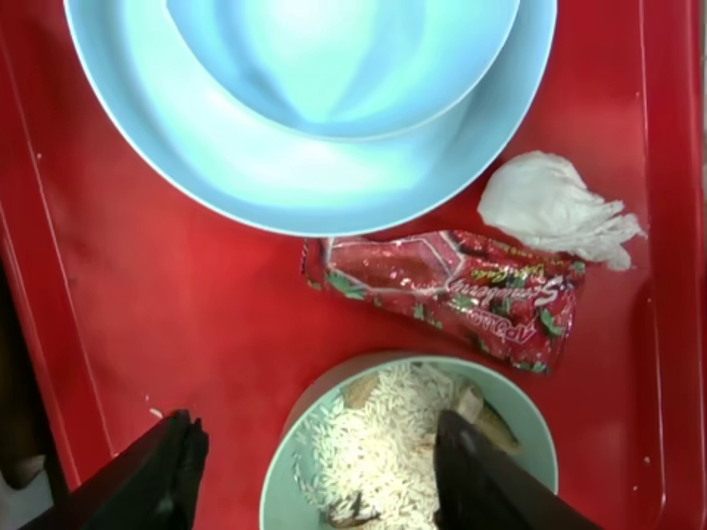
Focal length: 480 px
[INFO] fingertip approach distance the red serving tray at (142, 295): 4.2in
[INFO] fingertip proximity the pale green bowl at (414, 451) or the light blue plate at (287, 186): The light blue plate
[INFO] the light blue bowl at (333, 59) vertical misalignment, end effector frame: Up: 2.5in
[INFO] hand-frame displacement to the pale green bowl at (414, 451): Right: 1.8in, then down: 4.0in, then forward: 3.5in
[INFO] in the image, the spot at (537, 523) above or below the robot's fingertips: Below
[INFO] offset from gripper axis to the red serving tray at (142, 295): Left: 2.9in, then down: 1.1in
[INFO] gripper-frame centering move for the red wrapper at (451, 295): Right: 2.4in, then down: 1.4in
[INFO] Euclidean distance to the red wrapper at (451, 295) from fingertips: 5.5in
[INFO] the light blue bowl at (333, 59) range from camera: 7.6in
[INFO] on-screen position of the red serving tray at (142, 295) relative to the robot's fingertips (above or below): Above
